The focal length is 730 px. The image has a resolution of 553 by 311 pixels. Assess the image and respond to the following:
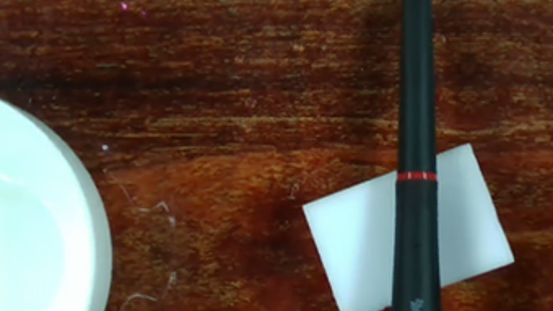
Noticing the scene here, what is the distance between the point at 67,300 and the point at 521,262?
0.872ft

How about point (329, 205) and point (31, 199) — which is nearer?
point (329, 205)

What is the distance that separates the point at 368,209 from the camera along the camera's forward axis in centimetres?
40.2

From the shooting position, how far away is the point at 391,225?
400 mm

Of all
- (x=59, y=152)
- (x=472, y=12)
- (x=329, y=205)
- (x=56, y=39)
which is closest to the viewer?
(x=59, y=152)

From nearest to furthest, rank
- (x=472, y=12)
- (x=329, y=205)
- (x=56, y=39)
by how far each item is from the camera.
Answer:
(x=329, y=205) → (x=472, y=12) → (x=56, y=39)

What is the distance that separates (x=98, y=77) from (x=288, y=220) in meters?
0.144

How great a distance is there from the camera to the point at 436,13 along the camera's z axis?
0.437 metres

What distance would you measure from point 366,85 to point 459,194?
0.089 metres

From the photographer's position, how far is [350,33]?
0.442m

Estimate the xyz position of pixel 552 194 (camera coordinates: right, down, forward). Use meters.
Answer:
(0.162, 0.023, 0.420)

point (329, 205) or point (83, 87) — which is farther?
point (83, 87)

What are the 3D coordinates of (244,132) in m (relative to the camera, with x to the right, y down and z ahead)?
(-0.019, -0.014, 0.445)

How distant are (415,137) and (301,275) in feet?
0.364

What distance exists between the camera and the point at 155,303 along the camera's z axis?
0.443m

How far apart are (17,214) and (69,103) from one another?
7.2 cm

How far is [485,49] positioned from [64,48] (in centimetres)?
25.3

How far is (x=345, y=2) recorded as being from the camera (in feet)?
1.457

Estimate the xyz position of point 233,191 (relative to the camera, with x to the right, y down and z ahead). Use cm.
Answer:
(-2.6, 2.1, 44.3)

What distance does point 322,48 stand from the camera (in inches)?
17.47

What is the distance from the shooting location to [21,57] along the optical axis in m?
0.464

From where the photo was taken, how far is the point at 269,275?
43.6 centimetres
